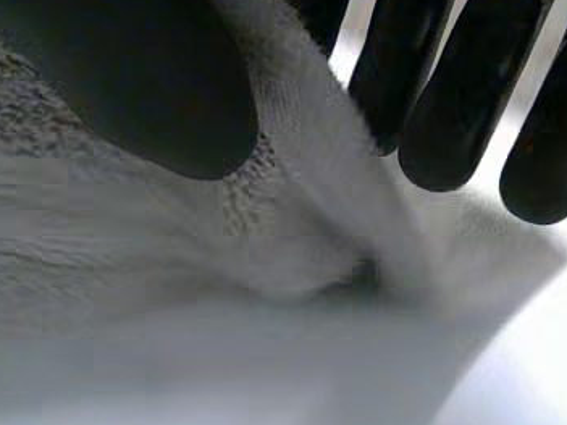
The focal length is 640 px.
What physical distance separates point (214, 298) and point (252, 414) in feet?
0.203

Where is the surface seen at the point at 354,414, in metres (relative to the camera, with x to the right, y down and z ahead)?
(0.026, 0.074, 0.232)

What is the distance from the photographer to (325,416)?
0.228 m

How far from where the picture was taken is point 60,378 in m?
0.221

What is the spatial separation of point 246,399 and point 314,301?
6.7cm

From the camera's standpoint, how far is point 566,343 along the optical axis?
0.983 ft

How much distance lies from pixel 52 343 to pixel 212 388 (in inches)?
2.30

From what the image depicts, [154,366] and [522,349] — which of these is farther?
[522,349]

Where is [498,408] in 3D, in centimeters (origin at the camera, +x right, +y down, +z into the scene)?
(8.7, 7.9, 25.0)

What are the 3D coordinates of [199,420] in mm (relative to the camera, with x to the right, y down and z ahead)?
(-27, 69, 216)

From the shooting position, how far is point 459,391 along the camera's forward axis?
0.254 metres

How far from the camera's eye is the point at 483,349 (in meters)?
0.282

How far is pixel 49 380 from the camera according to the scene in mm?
219

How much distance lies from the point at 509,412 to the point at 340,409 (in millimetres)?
73

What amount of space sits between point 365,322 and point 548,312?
0.357ft

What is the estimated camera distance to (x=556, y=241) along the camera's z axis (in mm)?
393

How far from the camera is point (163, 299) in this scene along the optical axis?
261 mm

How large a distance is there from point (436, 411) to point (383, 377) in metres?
0.024

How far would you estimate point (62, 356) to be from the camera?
229mm
